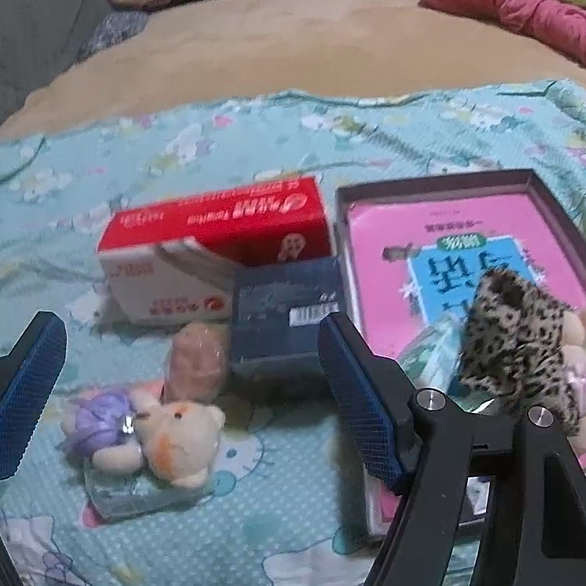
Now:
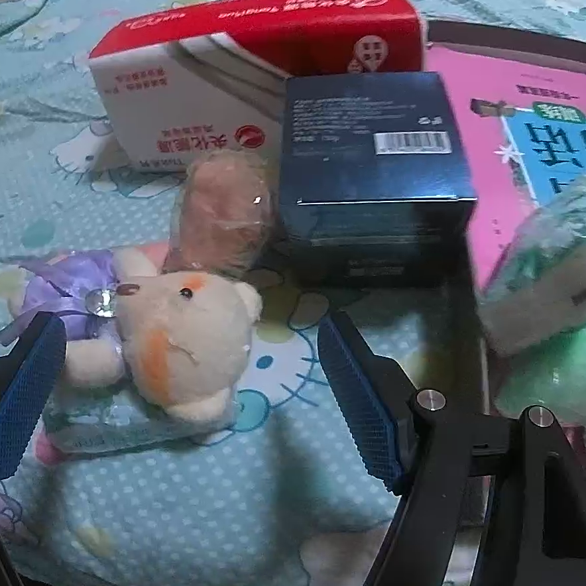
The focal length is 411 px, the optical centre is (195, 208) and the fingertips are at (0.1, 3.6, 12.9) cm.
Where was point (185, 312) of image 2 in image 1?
[178, 425]
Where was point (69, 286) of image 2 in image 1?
[103, 414]
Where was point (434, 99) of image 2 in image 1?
[333, 278]
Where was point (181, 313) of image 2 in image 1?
[176, 426]
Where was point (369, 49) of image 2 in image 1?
[291, 243]
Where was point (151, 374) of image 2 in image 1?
[160, 462]
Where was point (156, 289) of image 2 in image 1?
[160, 415]
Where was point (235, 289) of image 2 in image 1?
[207, 410]
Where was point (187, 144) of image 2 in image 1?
[170, 309]
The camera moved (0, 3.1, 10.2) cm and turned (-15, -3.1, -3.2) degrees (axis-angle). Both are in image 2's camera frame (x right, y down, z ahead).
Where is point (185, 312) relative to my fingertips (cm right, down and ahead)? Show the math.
Match in image 1: (178, 425)
Lens distortion: too large to triangulate
Estimated depth ≈ 13.3 cm
Right of the camera = (x - centre x) * depth / focal length = (185 - 195) * 13.3 / 411 = -0.3 cm
Down from the camera = (y - centre y) * depth / focal length = (312 - 208) * 13.3 / 411 = 3.4 cm
Offset = (right, down, depth) - fingertips = (-0.3, 3.4, 13.3) - (0.1, 3.6, 12.9) = (-0.4, -0.2, 0.4) cm
If I closed now, would that point be between the fingertips? yes
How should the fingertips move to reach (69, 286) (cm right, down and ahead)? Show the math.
Match in image 1: (103, 414)
Lens distortion: too large to triangulate
Estimated depth ≈ 15.2 cm
Right of the camera ≈ -4.9 cm
Down from the camera ≈ 3.0 cm
Offset = (right, down, depth) - fingertips = (-4.9, 3.0, 15.2) - (0.1, 3.6, 12.9) = (-5.0, -0.6, 2.3) cm
If I closed now, would that point be between the fingertips? no
